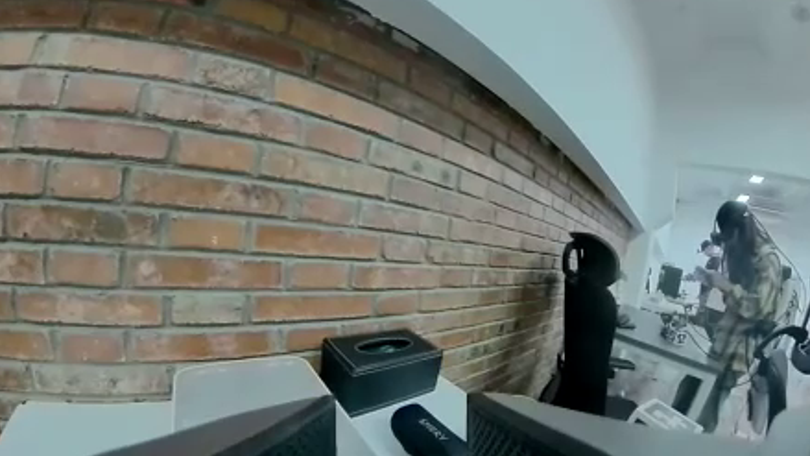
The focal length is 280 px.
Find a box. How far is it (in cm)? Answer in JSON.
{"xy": [369, 372], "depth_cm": 42.1}
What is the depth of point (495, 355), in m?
0.90
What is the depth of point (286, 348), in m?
0.46
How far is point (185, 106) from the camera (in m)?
0.29
